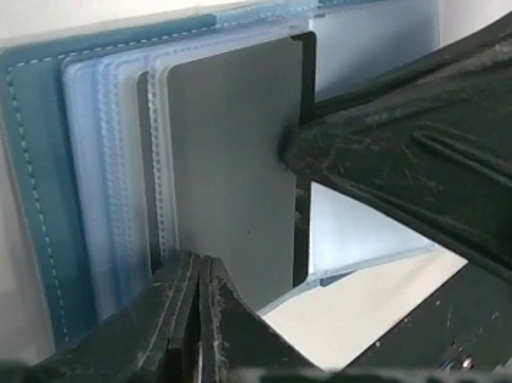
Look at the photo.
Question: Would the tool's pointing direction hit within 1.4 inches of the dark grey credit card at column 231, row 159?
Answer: Yes

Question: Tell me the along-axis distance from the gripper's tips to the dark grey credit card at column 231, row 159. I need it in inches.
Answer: About 1.0 inches

